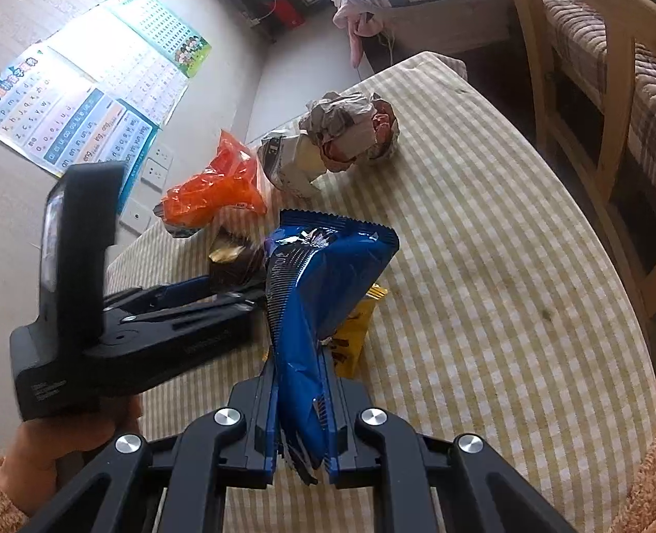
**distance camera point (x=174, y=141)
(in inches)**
~38.5 in

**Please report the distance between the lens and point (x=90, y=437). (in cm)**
~10.0 cm

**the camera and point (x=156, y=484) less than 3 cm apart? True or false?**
False

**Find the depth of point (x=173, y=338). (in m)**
~0.122 m

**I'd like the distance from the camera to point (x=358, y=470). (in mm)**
~63 mm

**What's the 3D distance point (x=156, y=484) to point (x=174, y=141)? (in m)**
~1.163 m

